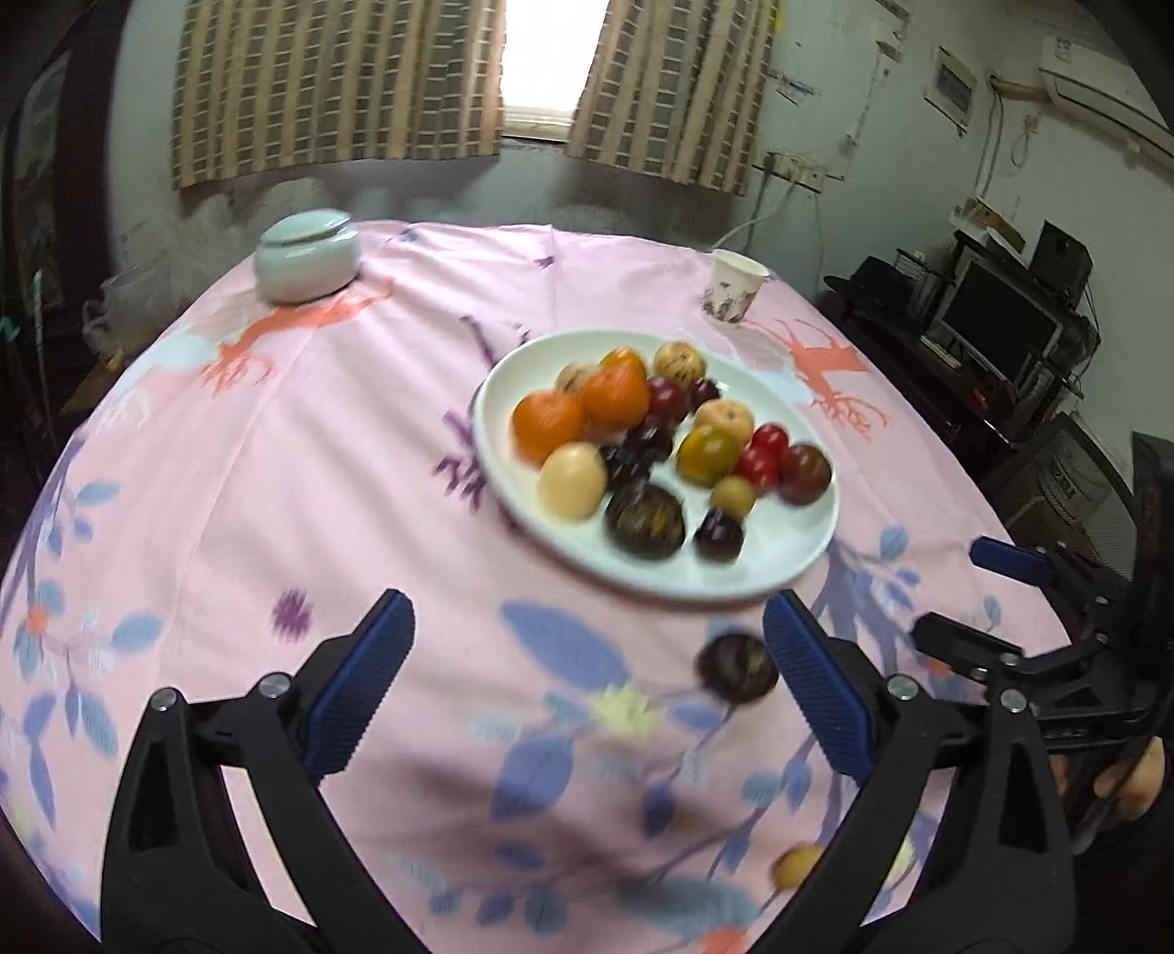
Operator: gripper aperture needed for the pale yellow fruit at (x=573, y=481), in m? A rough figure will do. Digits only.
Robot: 0.04
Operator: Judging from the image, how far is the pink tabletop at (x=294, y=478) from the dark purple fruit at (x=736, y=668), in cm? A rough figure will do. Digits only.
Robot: 28
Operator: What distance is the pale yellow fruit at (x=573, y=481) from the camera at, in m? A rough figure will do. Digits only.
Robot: 0.25
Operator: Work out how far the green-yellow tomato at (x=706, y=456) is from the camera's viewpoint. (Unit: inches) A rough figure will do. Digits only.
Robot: 11
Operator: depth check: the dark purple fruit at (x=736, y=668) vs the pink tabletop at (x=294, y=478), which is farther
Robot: pink tabletop
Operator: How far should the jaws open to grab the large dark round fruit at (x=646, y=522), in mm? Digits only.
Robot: 46
